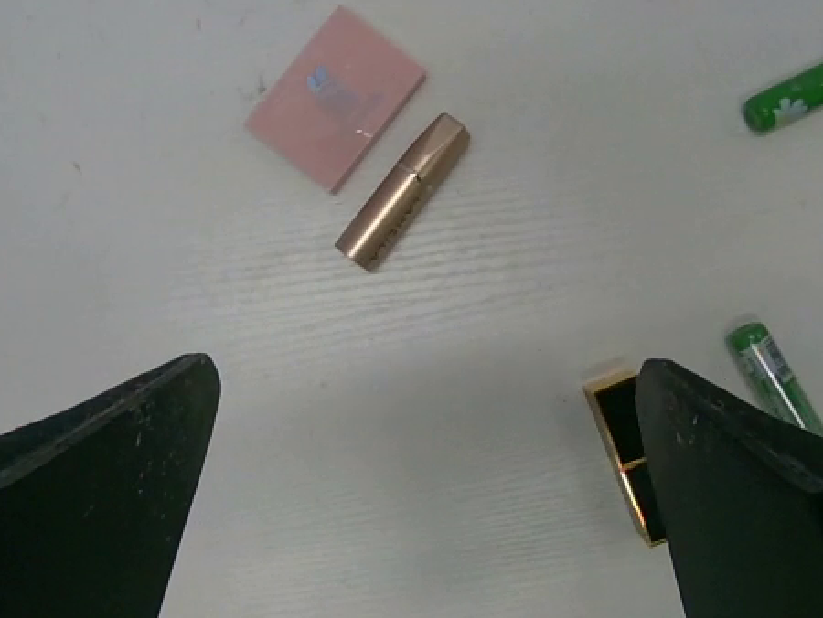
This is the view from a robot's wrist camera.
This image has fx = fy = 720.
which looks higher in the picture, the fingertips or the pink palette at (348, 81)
the pink palette at (348, 81)
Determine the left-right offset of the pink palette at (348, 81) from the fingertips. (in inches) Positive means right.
-1.7
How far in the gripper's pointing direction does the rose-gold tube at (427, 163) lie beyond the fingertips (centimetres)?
16.6
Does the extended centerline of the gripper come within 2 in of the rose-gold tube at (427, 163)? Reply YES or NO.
NO
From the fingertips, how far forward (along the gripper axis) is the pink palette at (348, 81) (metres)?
0.201
